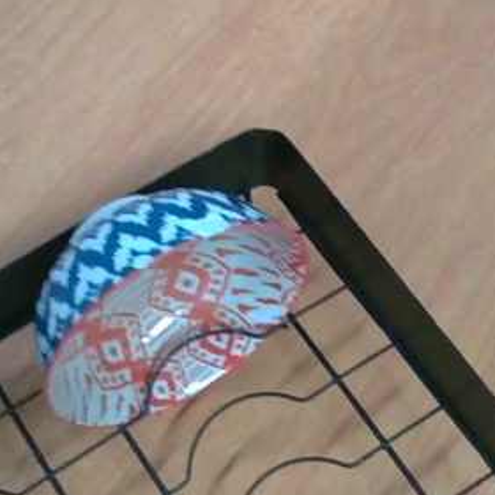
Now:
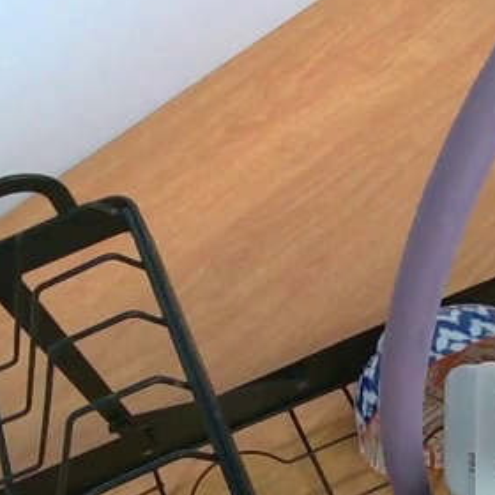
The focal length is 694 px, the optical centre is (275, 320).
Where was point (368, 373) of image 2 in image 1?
[38, 309]
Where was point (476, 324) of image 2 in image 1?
[171, 223]
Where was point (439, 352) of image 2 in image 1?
[117, 273]
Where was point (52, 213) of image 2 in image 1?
out of view
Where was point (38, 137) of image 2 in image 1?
out of view
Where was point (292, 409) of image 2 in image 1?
out of view
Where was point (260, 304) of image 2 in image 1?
out of view
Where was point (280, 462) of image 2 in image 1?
out of view
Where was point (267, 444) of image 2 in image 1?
out of view
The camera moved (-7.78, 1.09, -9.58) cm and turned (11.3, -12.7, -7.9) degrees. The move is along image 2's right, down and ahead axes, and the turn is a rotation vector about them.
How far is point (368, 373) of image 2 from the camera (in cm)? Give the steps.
Same point in image 1: (38, 309)
Lens distortion: small
Corrected for the turn = (38, 309) rotated by (-11.3, 12.7, 7.9) degrees = (193, 423)
Shift in x = 193 - 368 = -175 px
Pixels from centre = 193 - 275 = -82 px
Depth = (focal length · move right - pixels from centre · move ahead) / shift = (694 · (-7.78) - (-82) · (-9.58)) / (-175) = (-5399.32 - 785.56) / (-175) = -6184.88 / (-175) = 35.3 cm
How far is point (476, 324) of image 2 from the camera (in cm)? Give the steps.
Same point in image 1: (171, 223)
Lens distortion: small
Corrected for the turn = (171, 223) rotated by (-11.3, 12.7, 7.9) degrees = (331, 358)
Shift in x = 331 - 476 = -145 px
Pixels from centre = 331 - 275 = 56 px
Depth = (focal length · move right - pixels from centre · move ahead) / shift = (694 · (-7.78) - 56 · (-9.58)) / (-145) = (-5399.32 - (-536.48)) / (-145) = -4862.84 / (-145) = 33.5 cm
